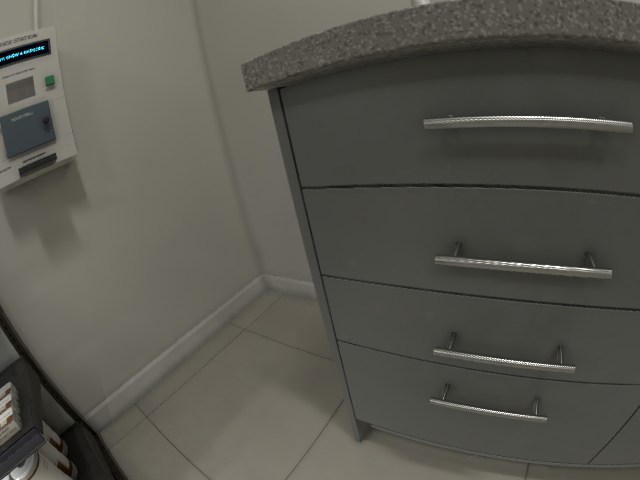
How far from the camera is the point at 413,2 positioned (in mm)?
499

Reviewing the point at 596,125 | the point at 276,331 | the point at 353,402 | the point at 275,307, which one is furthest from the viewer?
the point at 275,307

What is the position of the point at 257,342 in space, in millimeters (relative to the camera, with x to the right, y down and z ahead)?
(-268, 439, 1207)

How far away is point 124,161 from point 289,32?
75.6 centimetres

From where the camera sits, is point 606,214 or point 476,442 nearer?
point 606,214

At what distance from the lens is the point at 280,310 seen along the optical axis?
1.395 metres

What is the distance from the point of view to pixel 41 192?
656mm

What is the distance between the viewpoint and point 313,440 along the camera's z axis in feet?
2.430

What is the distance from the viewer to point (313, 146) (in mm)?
372

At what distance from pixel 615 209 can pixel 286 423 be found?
3.140ft

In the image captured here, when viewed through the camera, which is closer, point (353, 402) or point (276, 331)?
point (353, 402)

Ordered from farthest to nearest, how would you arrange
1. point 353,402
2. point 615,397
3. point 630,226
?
point 353,402, point 615,397, point 630,226

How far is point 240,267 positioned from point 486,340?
49.15 inches

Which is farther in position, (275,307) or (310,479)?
(275,307)

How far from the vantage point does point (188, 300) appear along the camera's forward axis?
1.190 meters

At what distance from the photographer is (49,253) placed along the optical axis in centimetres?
69.4

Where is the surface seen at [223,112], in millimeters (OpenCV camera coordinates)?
(-433, -572, 1207)

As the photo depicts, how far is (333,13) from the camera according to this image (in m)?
0.767

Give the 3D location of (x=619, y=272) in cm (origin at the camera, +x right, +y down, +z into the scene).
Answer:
(34.0, 3.7, 21.5)

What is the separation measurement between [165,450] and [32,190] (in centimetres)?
95.8

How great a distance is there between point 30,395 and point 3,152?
2.112ft

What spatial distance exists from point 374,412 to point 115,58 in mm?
1407

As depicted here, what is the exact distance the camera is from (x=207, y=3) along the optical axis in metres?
0.966
